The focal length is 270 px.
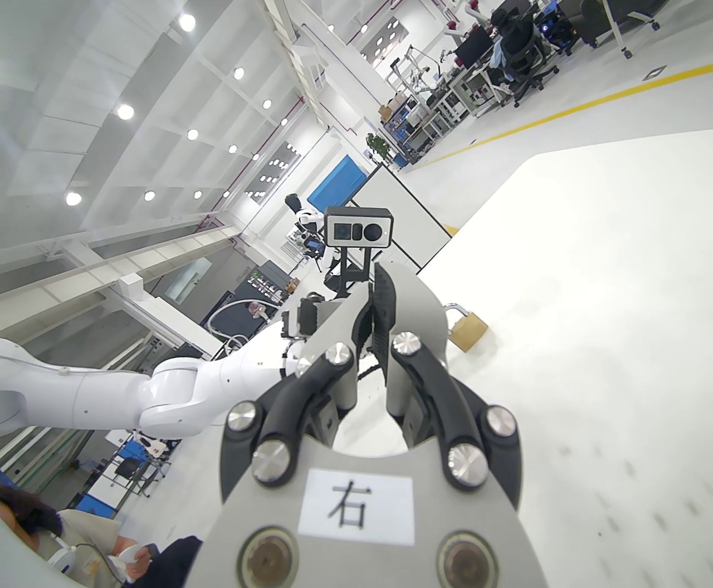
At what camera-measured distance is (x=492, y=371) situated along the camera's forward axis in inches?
11.56

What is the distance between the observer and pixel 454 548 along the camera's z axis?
0.049 m

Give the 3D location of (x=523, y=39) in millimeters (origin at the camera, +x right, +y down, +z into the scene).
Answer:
(2120, -3086, 3176)

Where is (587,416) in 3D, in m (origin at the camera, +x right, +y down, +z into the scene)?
(0.176, 0.106, 0.193)

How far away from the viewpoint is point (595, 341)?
8.83 inches

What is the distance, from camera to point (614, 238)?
0.894 feet

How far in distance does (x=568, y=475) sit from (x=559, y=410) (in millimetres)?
51

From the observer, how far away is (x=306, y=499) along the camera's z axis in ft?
0.191

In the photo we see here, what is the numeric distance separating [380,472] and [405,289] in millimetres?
65

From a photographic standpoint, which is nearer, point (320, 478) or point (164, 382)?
point (320, 478)

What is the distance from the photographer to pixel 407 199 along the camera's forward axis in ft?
6.708

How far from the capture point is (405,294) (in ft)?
0.350

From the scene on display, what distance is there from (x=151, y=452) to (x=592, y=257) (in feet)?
20.349

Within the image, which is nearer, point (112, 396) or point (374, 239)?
point (374, 239)

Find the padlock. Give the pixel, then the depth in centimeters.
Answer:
(469, 331), 33.5 centimeters

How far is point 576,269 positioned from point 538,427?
0.177 metres

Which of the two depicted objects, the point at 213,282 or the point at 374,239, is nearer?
the point at 374,239

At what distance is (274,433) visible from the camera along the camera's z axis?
0.229 ft
